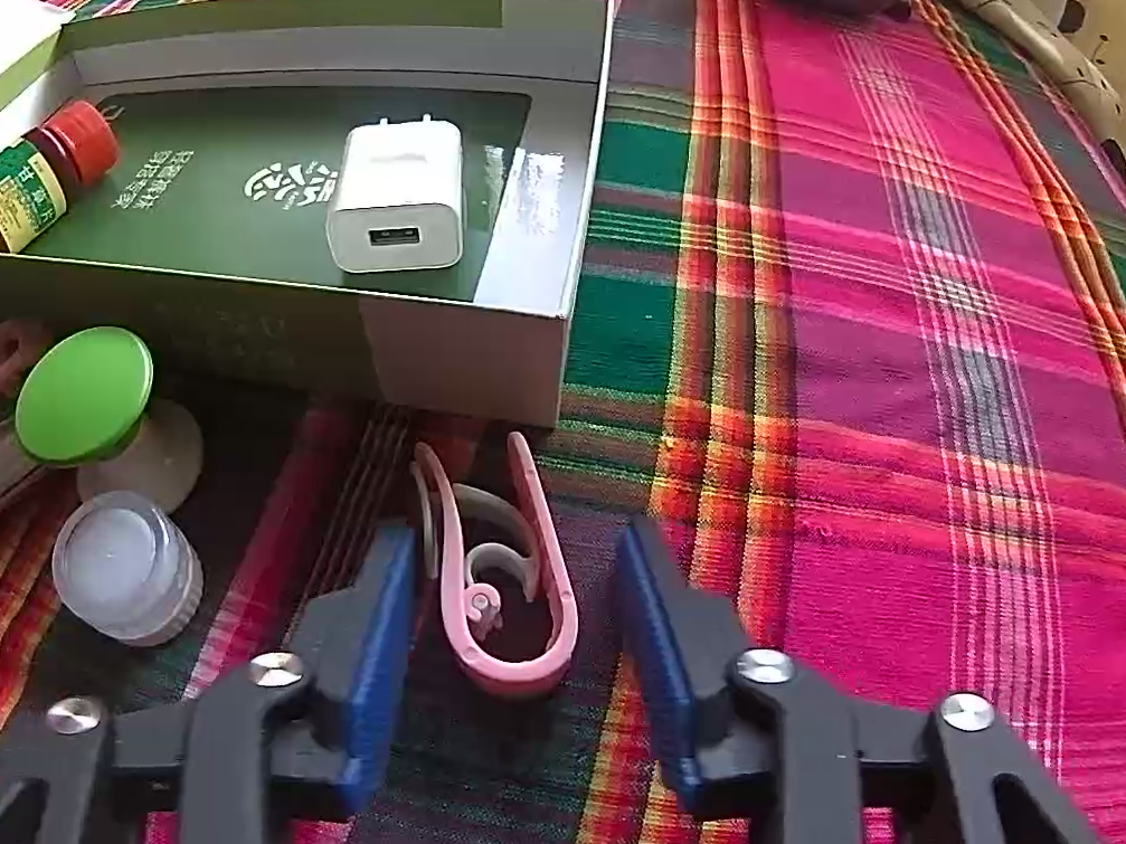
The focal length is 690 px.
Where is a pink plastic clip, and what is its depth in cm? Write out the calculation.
Position in the image: (469, 600)
Edge pixels: (439, 580), (558, 546)
Size in the image = √((558 - 439)² + (580 - 546)²) = 124 px
True size ≈ 2.1 cm
Distance = focal length × true size / size in the image = 690 × 2.1 / 124 = 11.7 cm
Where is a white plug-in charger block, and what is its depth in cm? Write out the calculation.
Position in the image: (394, 207)
Edge pixels: (332, 196), (462, 193)
Size in the image = √((462 - 332)² + (196 - 193)²) = 130 px
True size ≈ 3.2 cm
Distance = focal length × true size / size in the image = 690 × 3.2 / 130 = 17.0 cm
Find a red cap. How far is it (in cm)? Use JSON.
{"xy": [83, 131], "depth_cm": 18.3}
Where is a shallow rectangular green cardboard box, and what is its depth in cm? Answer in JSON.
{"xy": [233, 106], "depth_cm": 23.2}
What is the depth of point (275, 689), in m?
0.073
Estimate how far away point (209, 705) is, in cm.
6.9
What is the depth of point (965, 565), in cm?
12.2
